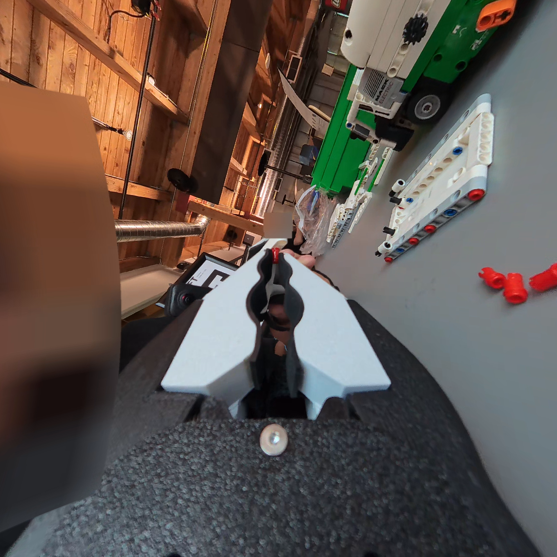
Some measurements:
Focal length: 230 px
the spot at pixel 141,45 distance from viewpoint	2.86m
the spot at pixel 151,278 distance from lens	3.66m
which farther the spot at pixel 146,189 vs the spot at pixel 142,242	the spot at pixel 142,242
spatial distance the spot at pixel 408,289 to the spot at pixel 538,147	0.09m
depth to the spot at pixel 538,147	0.09m
